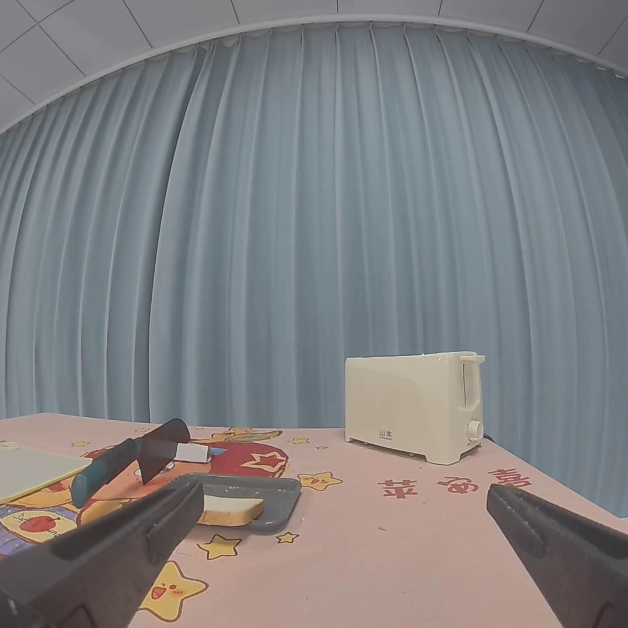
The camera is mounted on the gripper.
1. Is the toaster less than 10 in in width?
Yep
2. which way does the toaster move in the image to get to the bread, up or down?
down
3. Does the toaster have to move left or right to be centred horizontally in the picture?
left
4. The toaster doesn't move, so does the bread have to travel farther from the camera or closer to the camera to get to it?
farther
5. Across the image, toward the toaster, which way does the bread need to go? Left or right?
right
